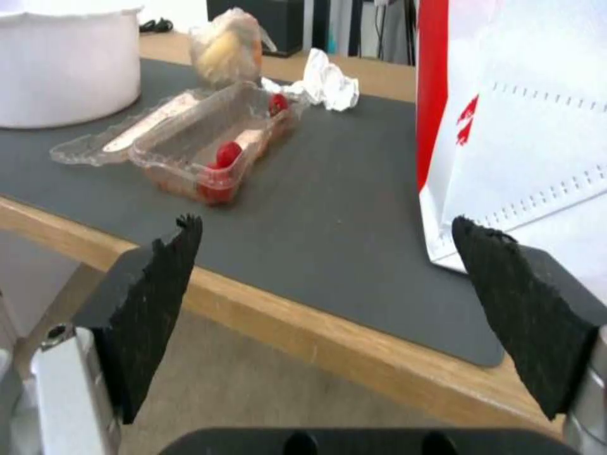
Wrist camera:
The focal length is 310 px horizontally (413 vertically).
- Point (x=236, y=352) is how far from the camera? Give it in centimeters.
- Its depth is about 117.3 centimeters.
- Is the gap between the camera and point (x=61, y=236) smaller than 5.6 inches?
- No.
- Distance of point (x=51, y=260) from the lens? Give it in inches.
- Somewhere near 48.4 inches.
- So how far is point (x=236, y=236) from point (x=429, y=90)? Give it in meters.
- They're about 0.165 meters apart.
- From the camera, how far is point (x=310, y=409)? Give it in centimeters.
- It's roughly 104.5 centimeters from the lens.
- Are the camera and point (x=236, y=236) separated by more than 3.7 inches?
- Yes.
